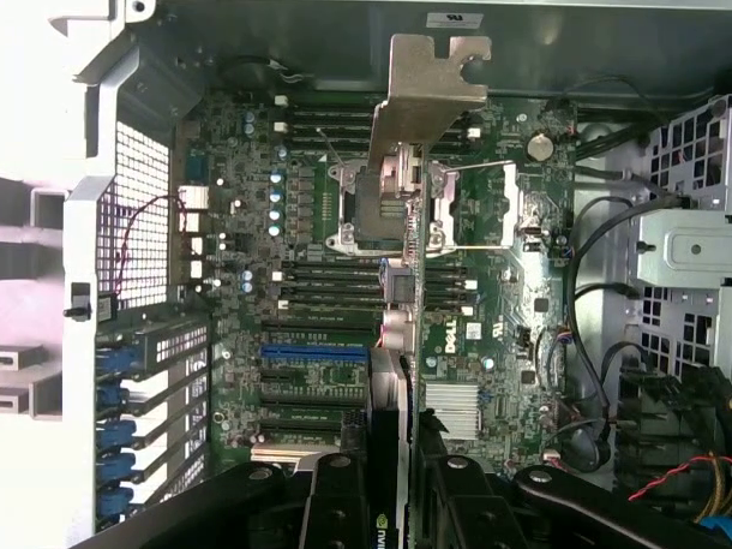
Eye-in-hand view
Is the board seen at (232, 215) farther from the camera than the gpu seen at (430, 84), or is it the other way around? The board.
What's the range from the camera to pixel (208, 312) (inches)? About 15 in from the camera.
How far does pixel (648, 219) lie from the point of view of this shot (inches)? The depth is 11 in.
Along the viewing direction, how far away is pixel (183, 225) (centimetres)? The camera is 32 cm from pixel (183, 225).
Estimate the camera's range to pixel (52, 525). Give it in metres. 0.41 m, roughly.
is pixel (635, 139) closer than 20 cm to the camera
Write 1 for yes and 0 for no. 0
